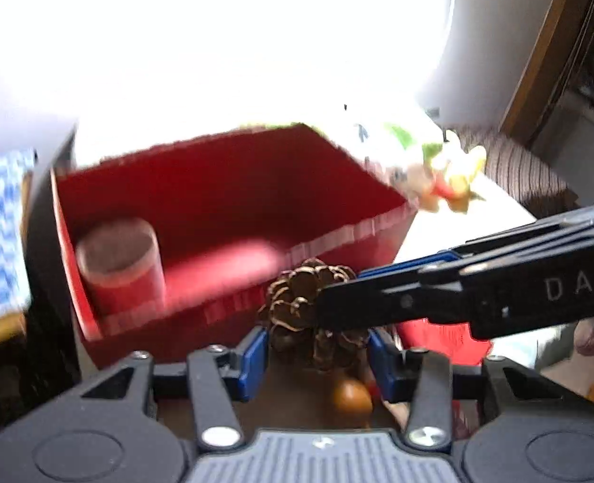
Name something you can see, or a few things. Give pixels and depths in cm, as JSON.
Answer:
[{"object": "pine cone", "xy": [301, 293], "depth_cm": 14.8}, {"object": "red box", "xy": [229, 198], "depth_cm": 42.6}]

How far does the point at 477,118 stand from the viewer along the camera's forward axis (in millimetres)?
1345

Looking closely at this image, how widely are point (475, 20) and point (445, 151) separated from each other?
807mm

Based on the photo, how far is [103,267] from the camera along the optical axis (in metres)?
0.34

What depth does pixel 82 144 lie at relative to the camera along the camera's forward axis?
0.54 metres

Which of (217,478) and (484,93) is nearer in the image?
(217,478)

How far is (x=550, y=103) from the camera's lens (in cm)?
143.2

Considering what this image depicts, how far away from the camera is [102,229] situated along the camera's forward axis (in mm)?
329

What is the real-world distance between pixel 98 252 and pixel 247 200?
0.20 m

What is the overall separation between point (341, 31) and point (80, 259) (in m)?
0.82

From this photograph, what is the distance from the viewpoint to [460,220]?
0.55 m

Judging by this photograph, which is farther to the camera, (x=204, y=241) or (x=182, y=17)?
(x=182, y=17)

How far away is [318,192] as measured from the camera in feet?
1.43

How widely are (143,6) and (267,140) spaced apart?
46.5 cm

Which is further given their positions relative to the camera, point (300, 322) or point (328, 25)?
point (328, 25)

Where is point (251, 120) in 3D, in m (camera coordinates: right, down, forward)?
(-0.084, -0.219, 0.610)

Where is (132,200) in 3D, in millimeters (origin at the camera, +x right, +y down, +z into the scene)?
(-174, -43, 340)

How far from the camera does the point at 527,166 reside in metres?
1.19
